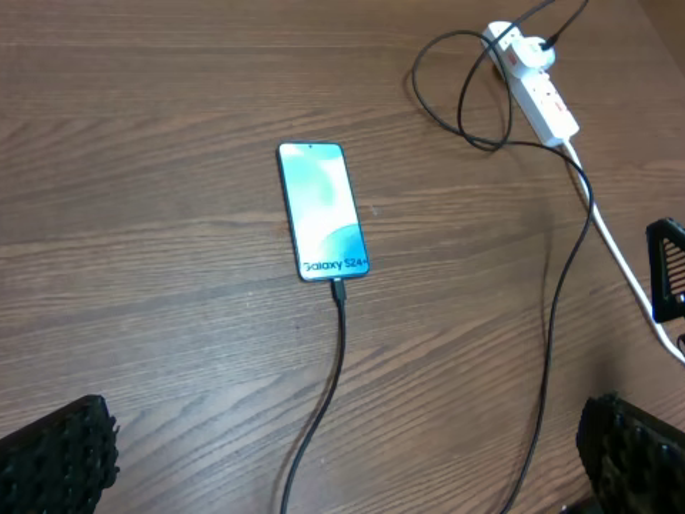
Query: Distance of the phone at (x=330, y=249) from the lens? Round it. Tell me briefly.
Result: It's about 0.48m away.
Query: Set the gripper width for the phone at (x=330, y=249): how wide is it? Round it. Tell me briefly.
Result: About 0.07m.
